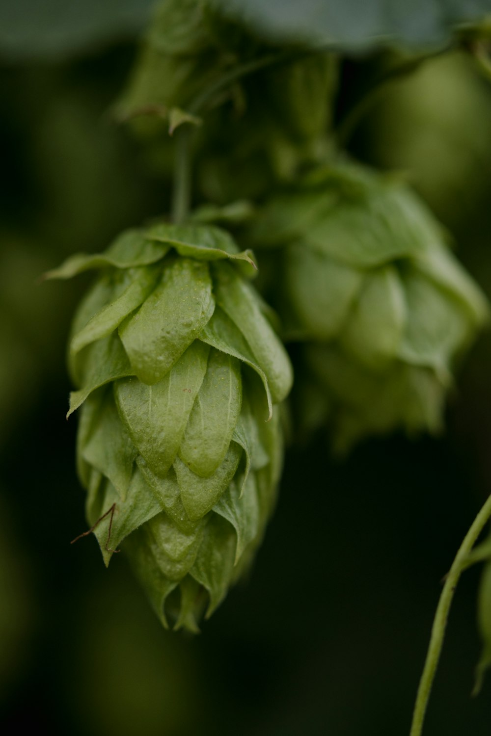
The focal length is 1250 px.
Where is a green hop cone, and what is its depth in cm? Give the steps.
Location: (177, 410)
Opposite edges: (163, 224), (192, 628)
Size in the image = √((192 - 163)² + (628 - 224)²) = 405 px
Actual size ≈ 4.1 cm
Distance = focal length · actual size / size in the image = 1250 · 4.1 / 405 = 12.7 cm
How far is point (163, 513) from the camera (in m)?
0.12
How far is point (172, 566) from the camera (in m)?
0.13
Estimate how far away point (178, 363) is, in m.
0.12
